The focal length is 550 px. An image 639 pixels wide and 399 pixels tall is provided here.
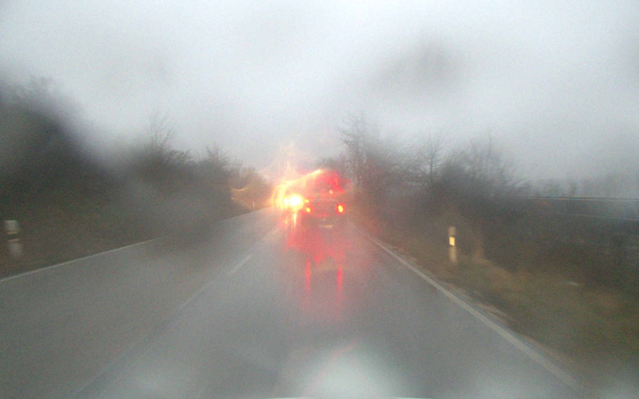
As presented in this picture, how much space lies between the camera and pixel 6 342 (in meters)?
5.88

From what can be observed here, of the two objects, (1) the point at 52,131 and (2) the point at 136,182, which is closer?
(1) the point at 52,131

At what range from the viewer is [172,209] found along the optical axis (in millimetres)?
36427

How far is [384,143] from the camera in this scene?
4686cm

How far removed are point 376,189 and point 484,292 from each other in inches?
1520

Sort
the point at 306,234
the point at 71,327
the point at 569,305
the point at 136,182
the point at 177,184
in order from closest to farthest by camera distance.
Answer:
the point at 71,327, the point at 569,305, the point at 306,234, the point at 136,182, the point at 177,184

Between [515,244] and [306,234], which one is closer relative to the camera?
[515,244]

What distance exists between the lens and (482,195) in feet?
64.0

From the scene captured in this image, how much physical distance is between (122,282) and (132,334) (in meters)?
3.78

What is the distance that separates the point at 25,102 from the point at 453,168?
1913 centimetres

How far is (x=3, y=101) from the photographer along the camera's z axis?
20.3 m

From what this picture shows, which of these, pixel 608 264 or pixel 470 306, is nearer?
pixel 470 306

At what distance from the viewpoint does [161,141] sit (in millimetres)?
36383

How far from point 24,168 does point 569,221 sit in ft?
61.0

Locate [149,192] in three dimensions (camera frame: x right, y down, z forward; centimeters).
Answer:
(-1095, -42, 3524)

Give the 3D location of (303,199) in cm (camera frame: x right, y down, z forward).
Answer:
(-148, 0, 4986)

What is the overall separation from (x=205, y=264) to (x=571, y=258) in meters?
9.09

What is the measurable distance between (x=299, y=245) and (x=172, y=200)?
22.5m

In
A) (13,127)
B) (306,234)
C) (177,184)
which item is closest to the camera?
(306,234)

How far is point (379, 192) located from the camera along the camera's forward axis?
47558 mm

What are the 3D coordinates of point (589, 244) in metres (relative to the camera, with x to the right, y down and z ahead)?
(6.74, 1.07, 13.51)

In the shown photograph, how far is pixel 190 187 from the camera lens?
46991 millimetres

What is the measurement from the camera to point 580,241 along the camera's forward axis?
13759mm
